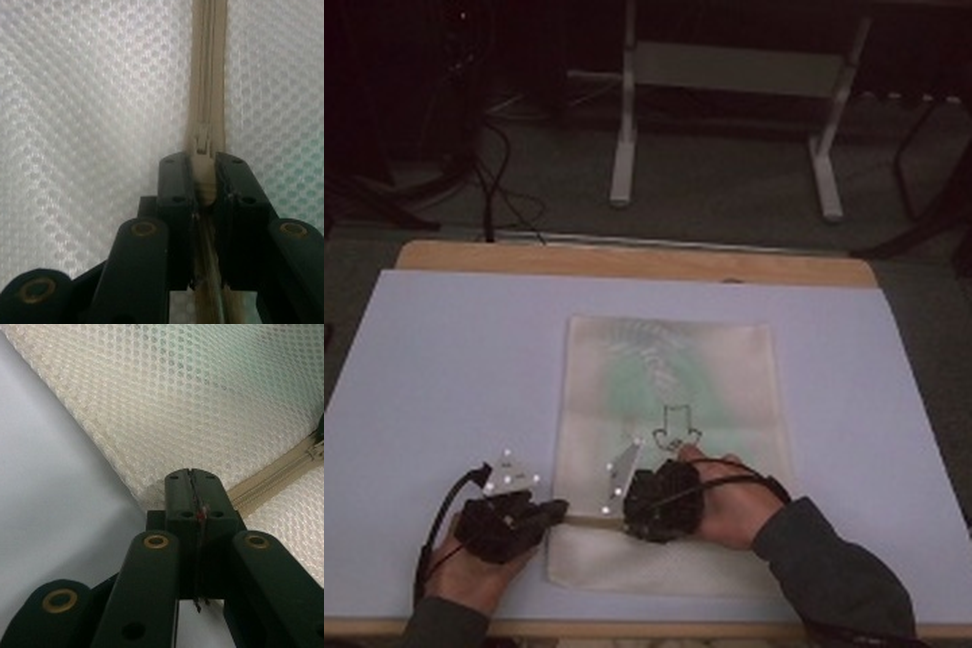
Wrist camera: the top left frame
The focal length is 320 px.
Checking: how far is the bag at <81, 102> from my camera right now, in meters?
0.117
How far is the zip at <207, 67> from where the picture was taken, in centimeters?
9.9
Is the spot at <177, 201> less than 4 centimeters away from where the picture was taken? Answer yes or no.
no
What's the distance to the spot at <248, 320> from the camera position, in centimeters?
9.2
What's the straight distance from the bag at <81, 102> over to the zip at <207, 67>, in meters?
0.048
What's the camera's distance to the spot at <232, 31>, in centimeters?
10.1
